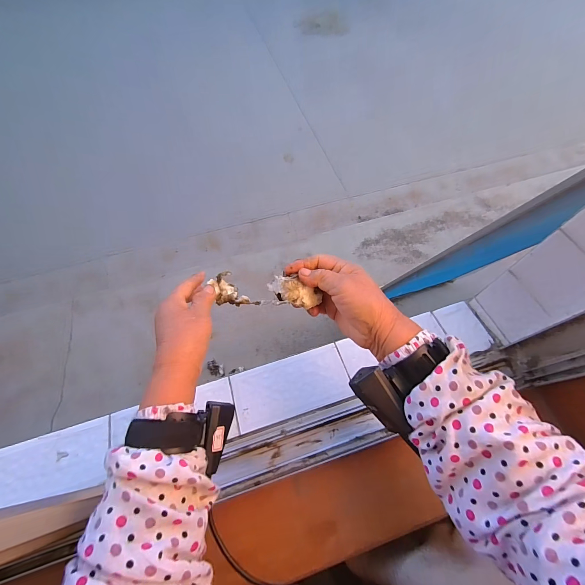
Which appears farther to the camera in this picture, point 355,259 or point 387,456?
point 355,259

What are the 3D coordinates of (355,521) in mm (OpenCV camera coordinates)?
(88, 318, 414)

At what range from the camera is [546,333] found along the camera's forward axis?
0.437m

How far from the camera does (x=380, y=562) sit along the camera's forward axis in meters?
0.442

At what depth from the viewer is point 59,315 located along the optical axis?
1469 millimetres

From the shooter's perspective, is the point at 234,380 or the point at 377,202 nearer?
the point at 234,380

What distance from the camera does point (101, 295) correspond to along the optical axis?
5.098ft

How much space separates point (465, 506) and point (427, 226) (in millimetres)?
1871

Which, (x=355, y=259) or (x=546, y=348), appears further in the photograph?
(x=355, y=259)

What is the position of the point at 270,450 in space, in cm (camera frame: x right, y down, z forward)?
(-3.3, 23.8, 44.8)

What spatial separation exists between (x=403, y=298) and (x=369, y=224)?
585 millimetres

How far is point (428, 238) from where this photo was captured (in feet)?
5.988

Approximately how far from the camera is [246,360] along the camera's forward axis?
52.62 inches

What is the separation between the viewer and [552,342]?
43.4 centimetres

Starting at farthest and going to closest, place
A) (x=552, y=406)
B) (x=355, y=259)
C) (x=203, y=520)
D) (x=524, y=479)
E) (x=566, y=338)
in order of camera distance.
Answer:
(x=355, y=259) > (x=552, y=406) > (x=566, y=338) > (x=203, y=520) > (x=524, y=479)

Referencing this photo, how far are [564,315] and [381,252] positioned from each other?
1.346 metres

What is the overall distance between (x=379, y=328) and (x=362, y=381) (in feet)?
0.184

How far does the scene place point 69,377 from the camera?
1.338 meters

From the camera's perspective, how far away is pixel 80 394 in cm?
131.7

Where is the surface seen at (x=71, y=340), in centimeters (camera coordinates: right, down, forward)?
(-104.1, 22.7, 140.3)

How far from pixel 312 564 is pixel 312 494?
0.076 meters

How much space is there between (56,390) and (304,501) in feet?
4.570

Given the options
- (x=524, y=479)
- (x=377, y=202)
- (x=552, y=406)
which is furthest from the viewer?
(x=377, y=202)
